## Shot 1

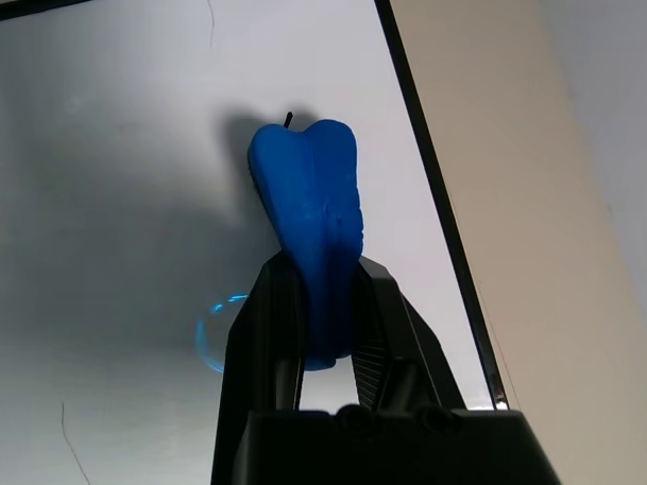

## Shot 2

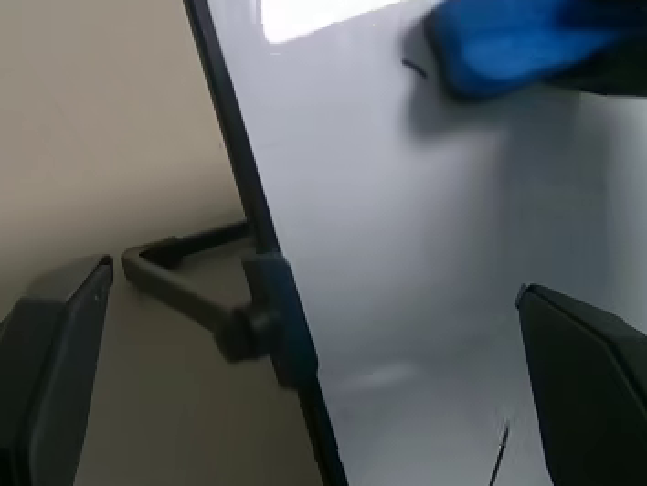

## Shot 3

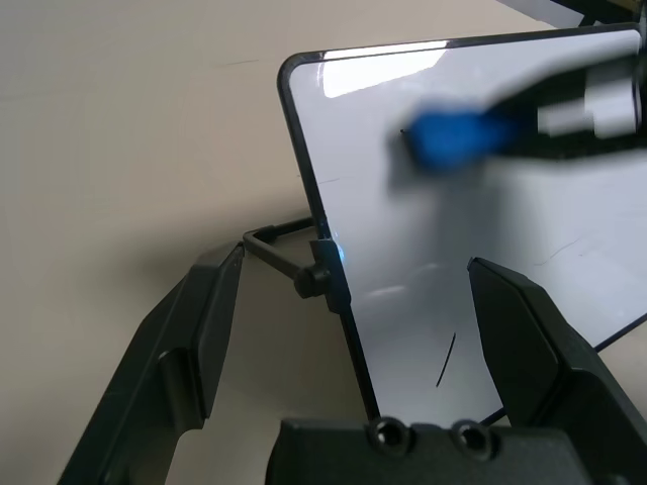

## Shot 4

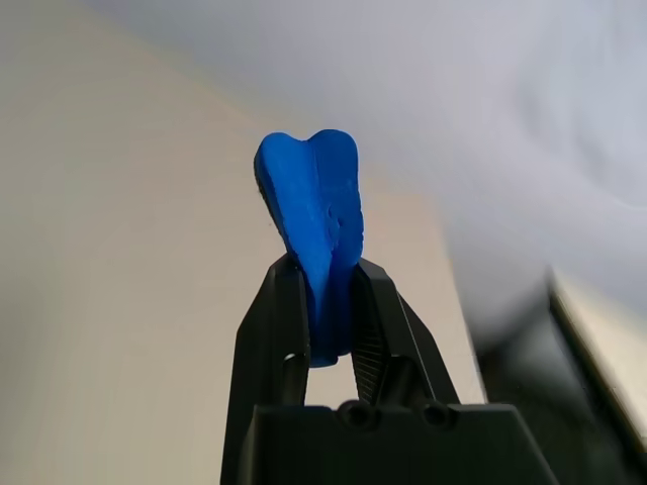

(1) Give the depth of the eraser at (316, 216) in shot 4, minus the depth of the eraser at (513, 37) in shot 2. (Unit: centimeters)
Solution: -6.8
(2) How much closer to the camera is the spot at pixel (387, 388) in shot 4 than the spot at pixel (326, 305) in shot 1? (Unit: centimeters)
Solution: 2.7
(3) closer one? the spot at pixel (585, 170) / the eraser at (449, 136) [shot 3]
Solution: eraser at (449, 136)
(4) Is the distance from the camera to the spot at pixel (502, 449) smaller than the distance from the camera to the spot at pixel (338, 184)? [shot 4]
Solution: yes
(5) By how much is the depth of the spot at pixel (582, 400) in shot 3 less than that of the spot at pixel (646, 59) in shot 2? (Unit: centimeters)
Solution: 12.1
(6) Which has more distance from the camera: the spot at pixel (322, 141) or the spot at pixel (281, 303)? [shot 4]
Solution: spot at pixel (322, 141)
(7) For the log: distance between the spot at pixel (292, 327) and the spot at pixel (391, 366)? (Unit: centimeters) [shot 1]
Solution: 2.2
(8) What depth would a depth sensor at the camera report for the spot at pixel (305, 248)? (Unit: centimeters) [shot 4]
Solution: 11.9
